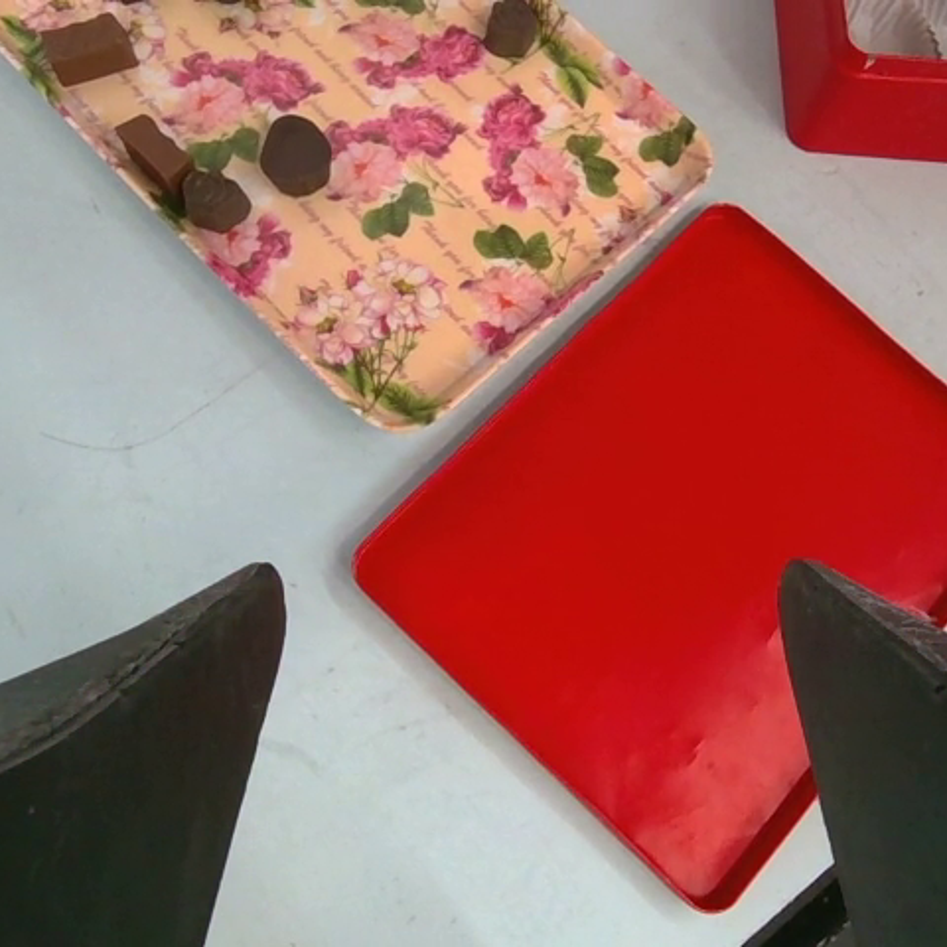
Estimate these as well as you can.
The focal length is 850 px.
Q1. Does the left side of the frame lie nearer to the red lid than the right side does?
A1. no

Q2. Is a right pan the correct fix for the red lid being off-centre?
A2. yes

